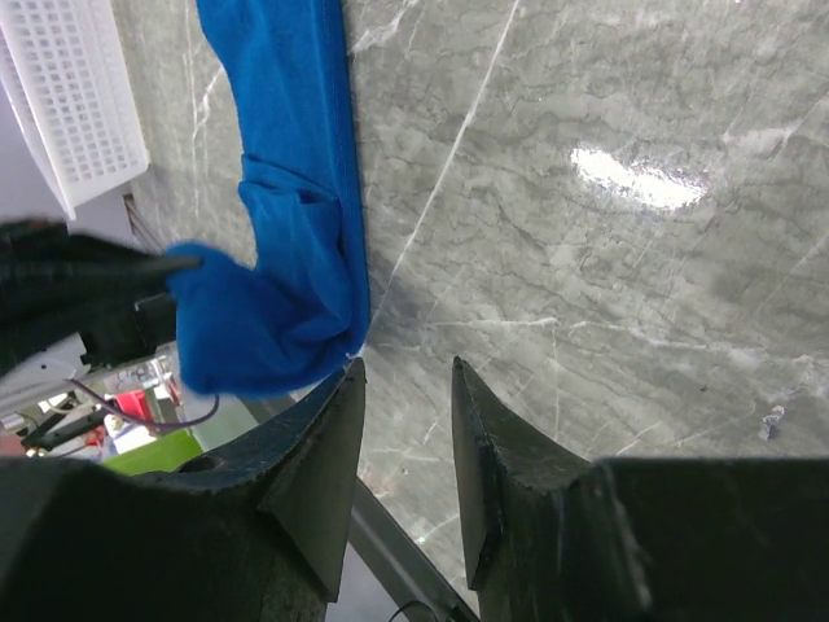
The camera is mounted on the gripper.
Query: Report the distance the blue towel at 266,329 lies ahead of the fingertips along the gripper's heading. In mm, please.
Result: 102mm
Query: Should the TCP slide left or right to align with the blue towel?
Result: Left
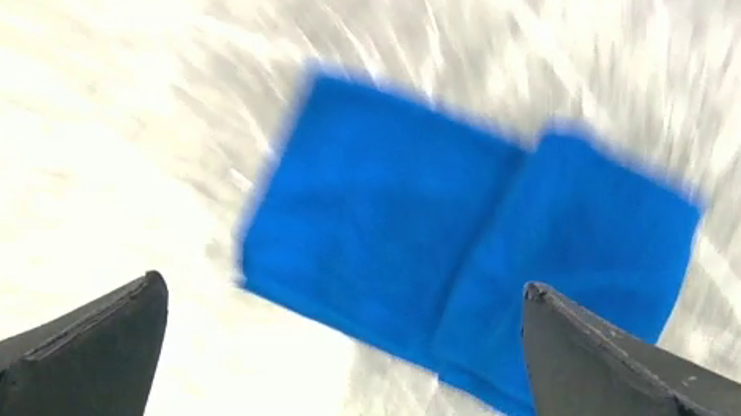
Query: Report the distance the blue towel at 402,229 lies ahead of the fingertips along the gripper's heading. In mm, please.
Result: 158mm
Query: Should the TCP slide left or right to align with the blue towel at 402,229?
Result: Right
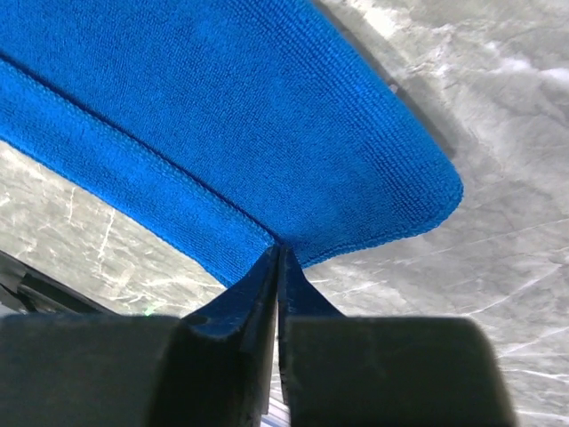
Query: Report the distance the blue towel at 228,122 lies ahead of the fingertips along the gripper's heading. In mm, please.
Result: 18mm
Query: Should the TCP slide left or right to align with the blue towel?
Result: Left
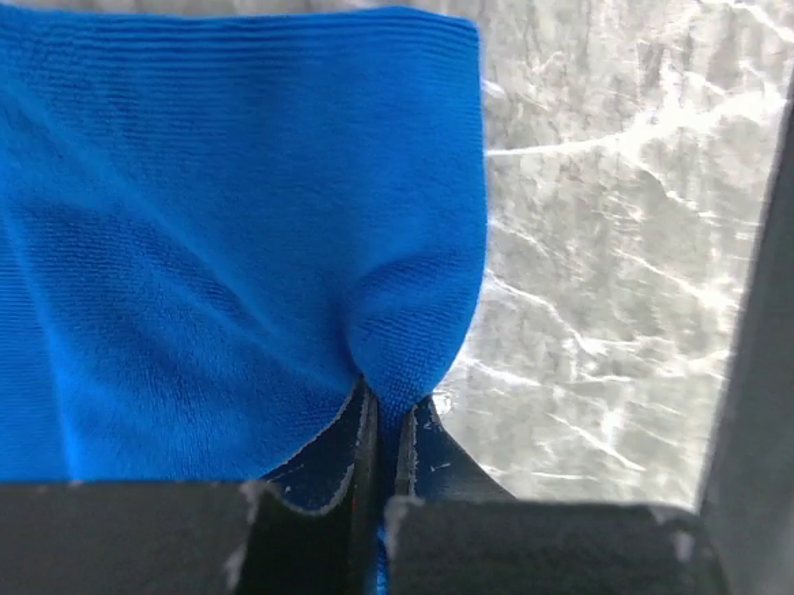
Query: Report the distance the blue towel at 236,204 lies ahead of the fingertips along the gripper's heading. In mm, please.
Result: 37mm
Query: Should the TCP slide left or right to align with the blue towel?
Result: Left
